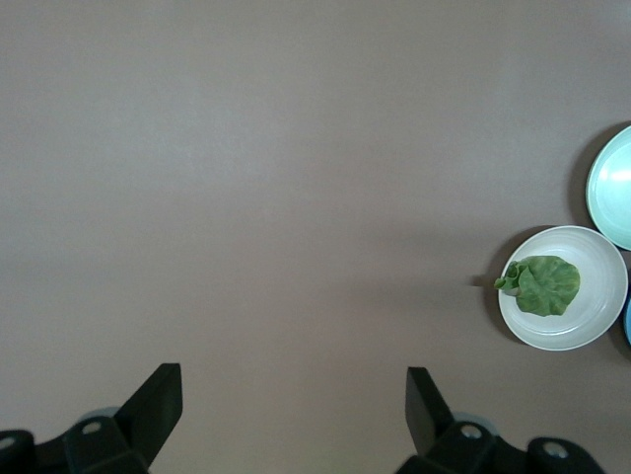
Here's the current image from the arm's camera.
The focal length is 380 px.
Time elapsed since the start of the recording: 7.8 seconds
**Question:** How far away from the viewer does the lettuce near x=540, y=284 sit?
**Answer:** 59 centimeters

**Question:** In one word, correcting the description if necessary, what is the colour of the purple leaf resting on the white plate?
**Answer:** Green

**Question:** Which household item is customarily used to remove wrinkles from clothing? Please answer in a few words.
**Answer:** A clothes iron

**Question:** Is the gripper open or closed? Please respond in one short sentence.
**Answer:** The gripper is open.

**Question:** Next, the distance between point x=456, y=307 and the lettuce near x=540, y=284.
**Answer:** 13 centimeters

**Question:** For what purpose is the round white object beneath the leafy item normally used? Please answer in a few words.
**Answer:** Serving or holding food

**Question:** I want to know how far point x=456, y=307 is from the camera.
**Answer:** 61 centimeters

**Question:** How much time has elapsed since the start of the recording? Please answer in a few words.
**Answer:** 7.8 seconds

